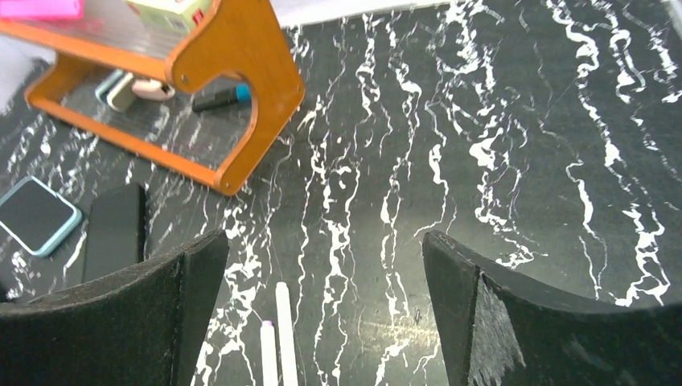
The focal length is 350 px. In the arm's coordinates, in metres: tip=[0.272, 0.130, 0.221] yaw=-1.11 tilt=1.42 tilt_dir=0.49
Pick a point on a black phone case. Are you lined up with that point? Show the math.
Black phone case: at (114, 241)
Spot straight below the gripper: (386, 328)
Gap right in the image ~ -0.329 m
Gap up in the image ~ 0.118 m
Image right, in the arm's axes = (cos(yaw), sin(yaw)) = (cos(-1.11), sin(-1.11)) = (0.445, -0.896)
Image up, in the arm's axes = (-sin(yaw), cos(yaw)) = (0.896, 0.445)
Move = gap right * image right + gap up * image up = -0.329 * (0.445, -0.896) + 0.118 * (0.896, 0.445) = (-0.041, 0.347) m
New position = tip + move = (0.272, 0.130) + (-0.041, 0.347) = (0.231, 0.477) m
Length of the move = sqrt((-0.041)**2 + 0.347**2) = 0.349 m
Lined up (within 0.02 m)? 0.349 >= 0.02, so no
